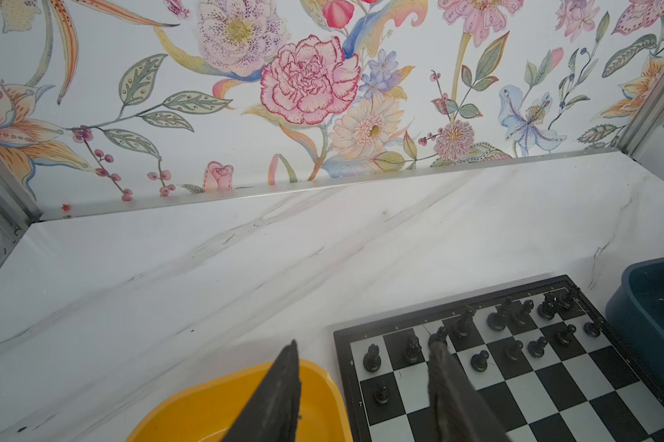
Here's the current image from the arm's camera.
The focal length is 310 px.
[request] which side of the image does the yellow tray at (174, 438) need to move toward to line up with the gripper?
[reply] right
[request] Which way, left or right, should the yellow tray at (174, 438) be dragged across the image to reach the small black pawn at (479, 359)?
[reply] right
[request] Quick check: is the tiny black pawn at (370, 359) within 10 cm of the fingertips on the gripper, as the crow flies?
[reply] no
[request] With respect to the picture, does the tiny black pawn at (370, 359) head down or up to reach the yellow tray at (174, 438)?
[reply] down
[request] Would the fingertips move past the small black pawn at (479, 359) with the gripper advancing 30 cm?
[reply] yes
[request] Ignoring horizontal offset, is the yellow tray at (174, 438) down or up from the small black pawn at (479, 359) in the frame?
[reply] down
